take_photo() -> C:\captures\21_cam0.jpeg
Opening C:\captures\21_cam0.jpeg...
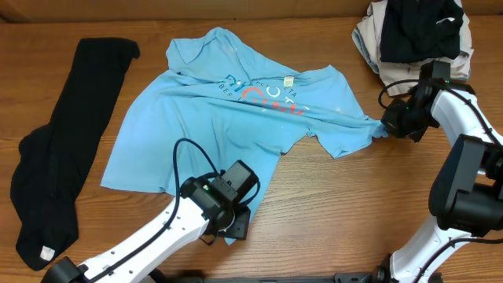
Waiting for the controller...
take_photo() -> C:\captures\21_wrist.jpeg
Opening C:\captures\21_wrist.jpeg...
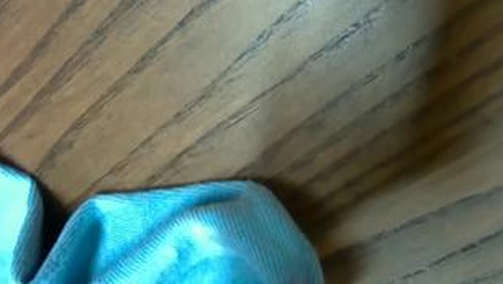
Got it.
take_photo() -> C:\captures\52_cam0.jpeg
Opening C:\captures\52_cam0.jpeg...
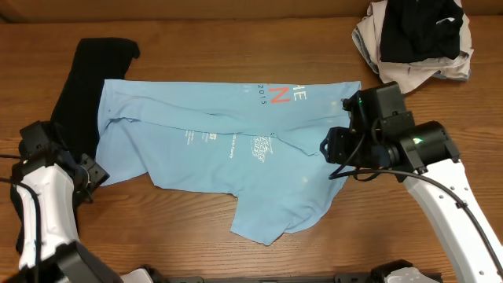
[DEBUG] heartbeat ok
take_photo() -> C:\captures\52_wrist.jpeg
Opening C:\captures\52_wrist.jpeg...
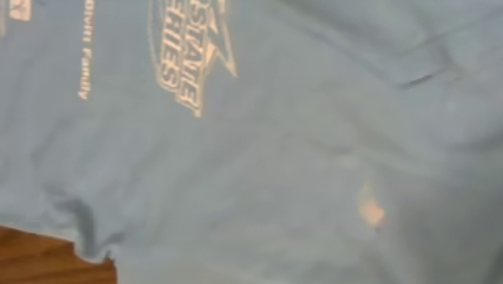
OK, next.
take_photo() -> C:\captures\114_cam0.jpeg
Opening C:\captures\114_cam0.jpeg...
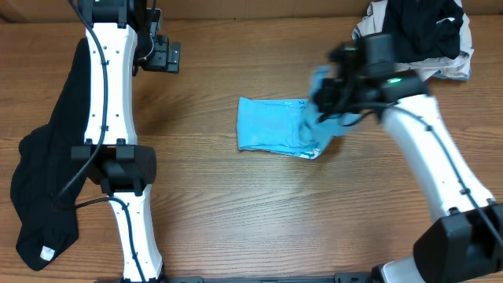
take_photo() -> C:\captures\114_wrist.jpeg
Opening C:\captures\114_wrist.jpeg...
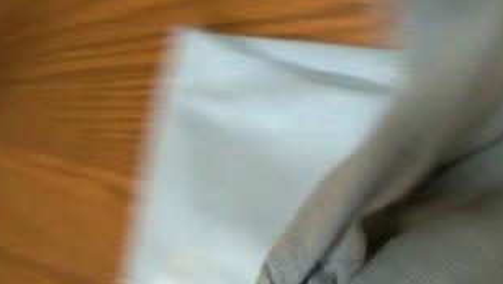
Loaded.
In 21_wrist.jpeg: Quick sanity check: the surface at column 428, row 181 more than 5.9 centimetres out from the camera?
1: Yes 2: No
1
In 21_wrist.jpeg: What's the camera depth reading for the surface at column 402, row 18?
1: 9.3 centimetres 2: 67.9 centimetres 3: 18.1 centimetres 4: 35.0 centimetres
1
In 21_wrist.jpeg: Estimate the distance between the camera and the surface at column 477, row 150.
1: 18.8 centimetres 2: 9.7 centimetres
2
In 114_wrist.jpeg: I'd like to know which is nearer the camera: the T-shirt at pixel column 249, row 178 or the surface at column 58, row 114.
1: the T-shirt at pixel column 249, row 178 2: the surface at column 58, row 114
1
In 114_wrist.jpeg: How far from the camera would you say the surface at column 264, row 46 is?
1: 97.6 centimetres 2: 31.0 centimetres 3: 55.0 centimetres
2
